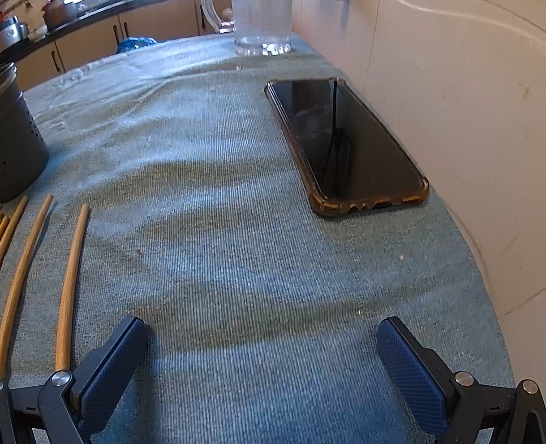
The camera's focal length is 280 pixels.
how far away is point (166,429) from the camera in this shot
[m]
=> The camera is 0.080 m from point (166,429).
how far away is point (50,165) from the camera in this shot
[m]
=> The camera is 0.182 m from point (50,165).
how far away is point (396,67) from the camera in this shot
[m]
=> The camera is 0.352 m from point (396,67).
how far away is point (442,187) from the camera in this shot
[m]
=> The camera is 0.318 m from point (442,187).
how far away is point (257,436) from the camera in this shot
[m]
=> The camera is 0.081 m from point (257,436).
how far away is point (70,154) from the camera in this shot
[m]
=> The camera is 0.188 m from point (70,154).
